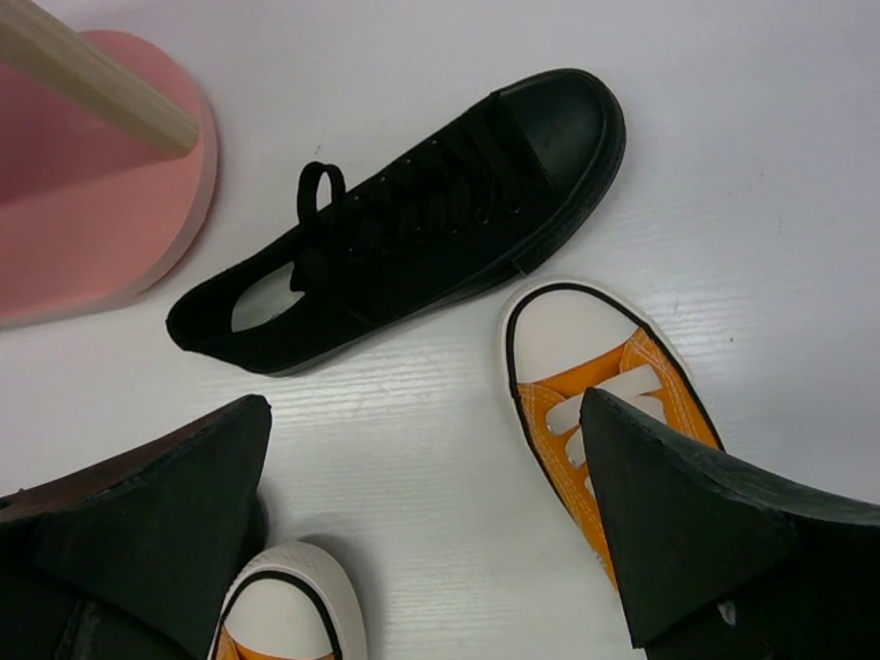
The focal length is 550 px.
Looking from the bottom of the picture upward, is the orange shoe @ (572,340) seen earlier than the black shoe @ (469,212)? Yes
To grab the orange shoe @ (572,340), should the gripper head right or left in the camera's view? Right
